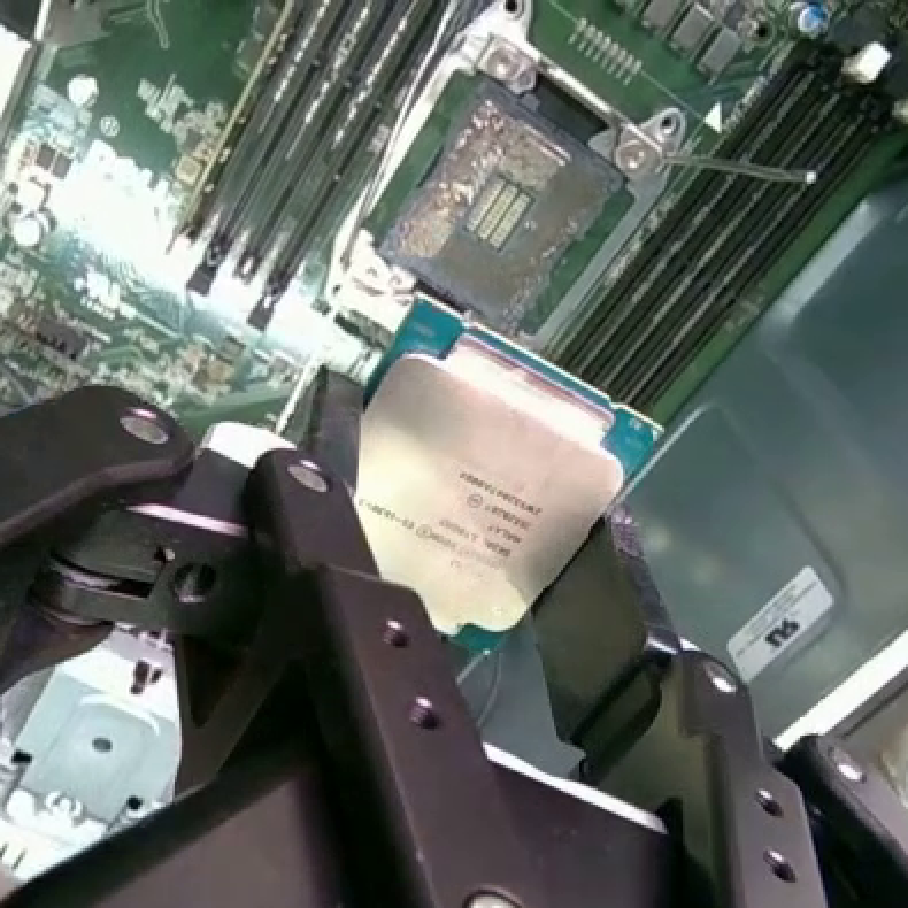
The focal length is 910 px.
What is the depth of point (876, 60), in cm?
23.7
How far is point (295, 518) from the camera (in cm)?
10.0
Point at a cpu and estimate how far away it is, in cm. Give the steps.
Pixel: (493, 493)
Edge pixels: (362, 416), (579, 546)
Span in the image = √((579 - 362)² + (546 - 416)²) = 253 px
Real span ≈ 4.2 cm
Depth = focal length × real span / span in the image = 910 × 4.2 / 253 = 15.1 cm
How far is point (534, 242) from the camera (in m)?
0.28
